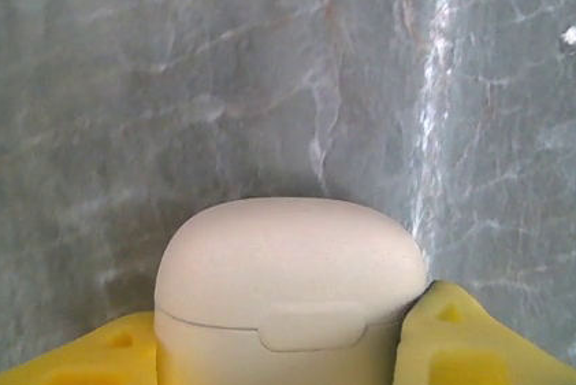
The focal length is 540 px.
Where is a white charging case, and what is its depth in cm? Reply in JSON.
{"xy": [285, 295], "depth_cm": 7.5}
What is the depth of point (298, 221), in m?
0.082
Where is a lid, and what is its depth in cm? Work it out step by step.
Location: (296, 270)
Edge pixels: (158, 274), (426, 274)
Size in pixels = 426 - 158 = 268 px
Physical size ≈ 4.1 cm
Depth = focal length · physical size / size in pixels = 540 · 4.1 / 268 = 8.3 cm
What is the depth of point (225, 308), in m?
0.075
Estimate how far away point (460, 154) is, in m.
0.105
